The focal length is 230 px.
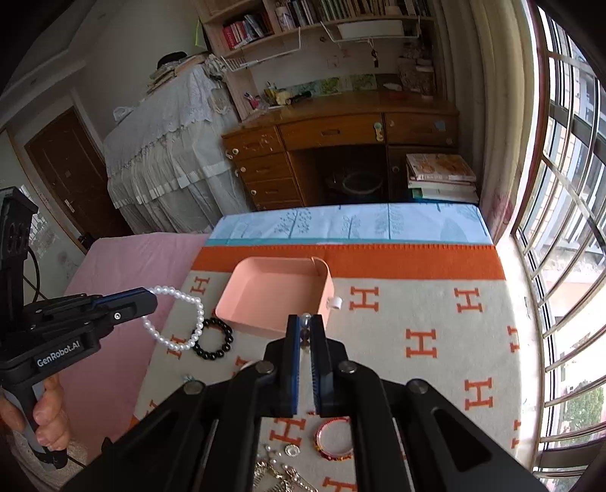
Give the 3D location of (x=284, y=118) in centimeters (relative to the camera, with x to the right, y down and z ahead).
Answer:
(-9.2, -68.4, 96.1)

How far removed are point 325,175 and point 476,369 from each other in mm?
1392

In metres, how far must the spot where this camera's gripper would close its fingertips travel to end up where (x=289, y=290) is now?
0.28

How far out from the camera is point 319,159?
1.35 metres

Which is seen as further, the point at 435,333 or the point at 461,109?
the point at 461,109

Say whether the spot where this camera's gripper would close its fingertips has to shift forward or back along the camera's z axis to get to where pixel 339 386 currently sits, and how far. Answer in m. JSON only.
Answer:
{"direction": "back", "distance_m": 0.055}

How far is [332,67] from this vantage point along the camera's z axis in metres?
1.05

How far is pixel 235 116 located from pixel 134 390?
4.933 ft

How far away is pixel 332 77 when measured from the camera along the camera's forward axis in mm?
1103

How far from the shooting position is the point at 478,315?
0.27 m

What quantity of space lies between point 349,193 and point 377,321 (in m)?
1.06

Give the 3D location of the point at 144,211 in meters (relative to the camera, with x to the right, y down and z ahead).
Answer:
(-1.354, -0.418, 1.597)

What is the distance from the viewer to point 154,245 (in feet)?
2.96

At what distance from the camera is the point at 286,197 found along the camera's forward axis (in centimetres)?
132.9

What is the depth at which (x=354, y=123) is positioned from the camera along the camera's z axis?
86.8 cm

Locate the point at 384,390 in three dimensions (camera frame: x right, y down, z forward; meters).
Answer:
(0.027, 0.044, 0.066)

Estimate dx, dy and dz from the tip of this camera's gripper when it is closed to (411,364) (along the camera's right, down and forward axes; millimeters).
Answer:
(146, 104, 140)

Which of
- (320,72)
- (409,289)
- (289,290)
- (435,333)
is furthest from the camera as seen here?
(320,72)

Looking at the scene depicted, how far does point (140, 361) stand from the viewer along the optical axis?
531 millimetres

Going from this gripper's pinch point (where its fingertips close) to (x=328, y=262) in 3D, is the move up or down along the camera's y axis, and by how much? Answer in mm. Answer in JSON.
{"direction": "up", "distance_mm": 34}

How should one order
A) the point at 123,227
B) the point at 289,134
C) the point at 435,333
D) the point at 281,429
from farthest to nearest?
1. the point at 123,227
2. the point at 289,134
3. the point at 435,333
4. the point at 281,429

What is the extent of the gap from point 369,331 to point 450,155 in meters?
0.82

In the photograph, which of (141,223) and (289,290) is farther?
(141,223)

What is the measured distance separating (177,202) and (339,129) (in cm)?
117.4

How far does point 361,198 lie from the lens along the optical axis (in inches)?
48.78

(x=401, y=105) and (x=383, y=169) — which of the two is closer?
(x=401, y=105)

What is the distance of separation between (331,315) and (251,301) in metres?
0.15
